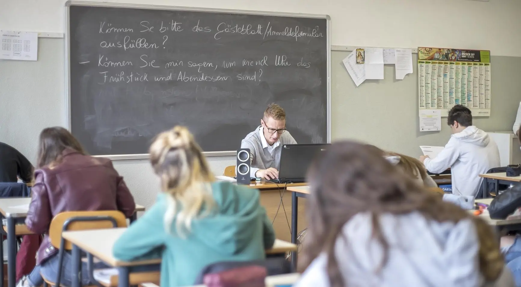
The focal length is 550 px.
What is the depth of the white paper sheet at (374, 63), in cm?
600.4
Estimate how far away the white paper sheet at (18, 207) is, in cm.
324.4
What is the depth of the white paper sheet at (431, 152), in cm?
594.5
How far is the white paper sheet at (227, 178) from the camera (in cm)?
434.8
